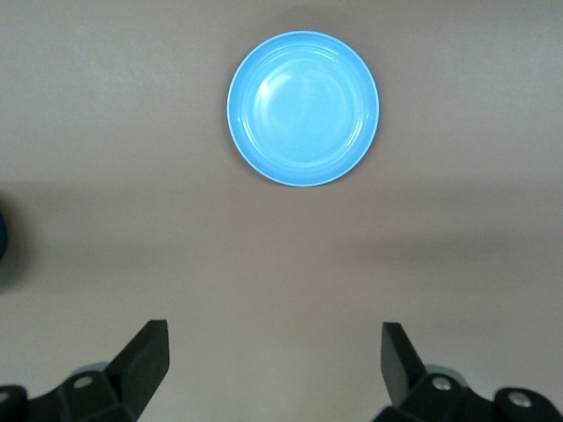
Query: In the tool frame, what's the up-or-down component of the offset to the blue plate near (303, 102) from the tool axis? Reply in plain English.
Result: Just 150 mm up.
Query: how far left-right is the blue plate near (303, 102) relative to the hand
Reply in plain English.
Result: Just about 15 mm right.
Query: How far should I advance the hand so its fingertips are level with the blue plate near (303, 102)? Reply in plain English.
Result: About 343 mm along the axis.
